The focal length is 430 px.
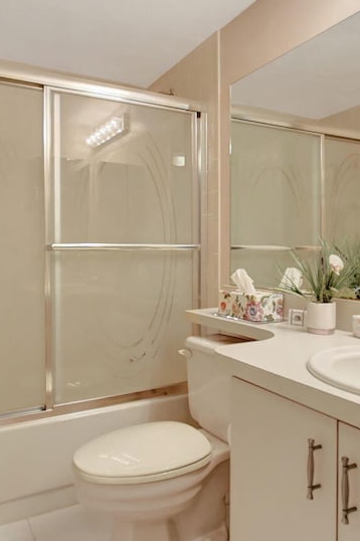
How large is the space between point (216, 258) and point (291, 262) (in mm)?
525

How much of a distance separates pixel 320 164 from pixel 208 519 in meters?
1.39

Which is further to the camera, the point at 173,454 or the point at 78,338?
the point at 78,338

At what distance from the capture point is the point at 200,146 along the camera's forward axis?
2.26 m

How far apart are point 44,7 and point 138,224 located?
1019 millimetres

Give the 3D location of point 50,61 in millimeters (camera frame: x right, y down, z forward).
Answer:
(-708, -1136, 2370)

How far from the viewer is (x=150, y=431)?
61.7 inches

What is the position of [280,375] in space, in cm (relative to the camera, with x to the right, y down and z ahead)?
(21, 22, 90)

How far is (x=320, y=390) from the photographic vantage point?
2.64ft

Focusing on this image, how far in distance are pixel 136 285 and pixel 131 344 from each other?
300mm

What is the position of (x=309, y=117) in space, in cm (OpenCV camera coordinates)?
(49, -58, 166)

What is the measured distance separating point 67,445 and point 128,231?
3.40ft

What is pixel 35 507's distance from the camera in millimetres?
1810

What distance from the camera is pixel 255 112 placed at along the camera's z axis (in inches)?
75.4

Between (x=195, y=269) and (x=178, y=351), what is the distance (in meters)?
0.44

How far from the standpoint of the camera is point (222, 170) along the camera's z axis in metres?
2.12

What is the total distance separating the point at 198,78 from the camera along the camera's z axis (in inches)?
90.1

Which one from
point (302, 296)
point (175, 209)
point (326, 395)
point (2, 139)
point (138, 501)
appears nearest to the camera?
point (326, 395)

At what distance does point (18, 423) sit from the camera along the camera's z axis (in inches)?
70.8

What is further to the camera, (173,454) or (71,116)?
(71,116)

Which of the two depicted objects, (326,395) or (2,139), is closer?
(326,395)

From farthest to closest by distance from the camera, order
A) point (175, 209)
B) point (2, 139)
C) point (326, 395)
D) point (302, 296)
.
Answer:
1. point (175, 209)
2. point (2, 139)
3. point (302, 296)
4. point (326, 395)

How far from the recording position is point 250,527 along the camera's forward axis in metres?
1.01
